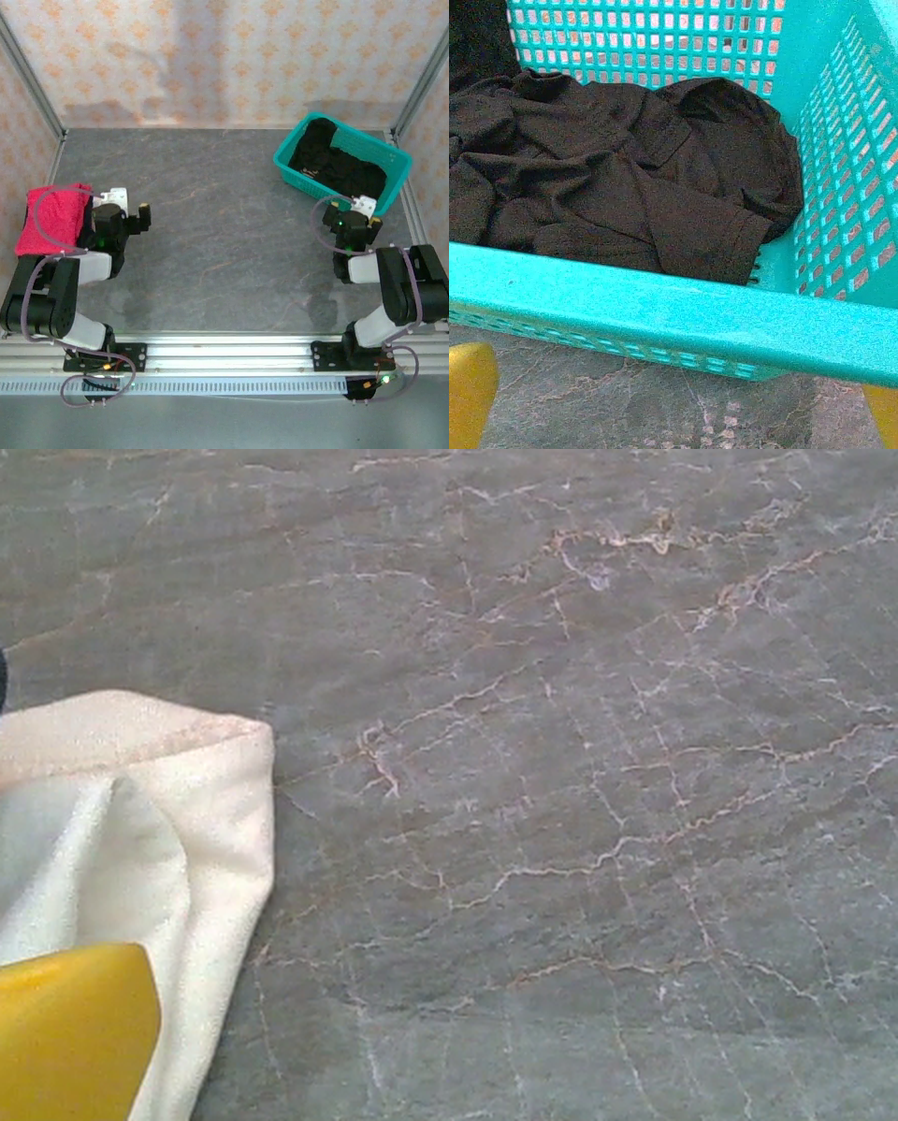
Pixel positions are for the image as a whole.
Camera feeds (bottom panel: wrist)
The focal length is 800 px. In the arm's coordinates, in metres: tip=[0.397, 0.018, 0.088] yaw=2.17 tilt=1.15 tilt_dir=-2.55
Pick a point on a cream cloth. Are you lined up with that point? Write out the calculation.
Cream cloth: pixel (160, 829)
Spot straight below the gripper: (549, 1103)
Offset right in the picture ≈ -0.081 m
Offset up in the picture ≈ 0.048 m
Picture right, in the arm's axes = (cos(yaw), sin(yaw)) = (cos(2.17), sin(2.17)) = (-0.564, 0.826)
Picture up, in the arm's axes = (-sin(yaw), cos(yaw)) = (-0.826, -0.564)
Move = offset right · picture right + offset up · picture up = -0.081 · (-0.564, 0.826) + 0.048 · (-0.826, -0.564) = (0.006, -0.094) m
Goal = tip + move = (0.397, 0.018) + (0.006, -0.094) = (0.403, -0.076) m
Length of the move = √(0.006² + (-0.094)²) = 0.094 m
Lined up (within 0.02 m)? 0.094 ≥ 0.02, so no
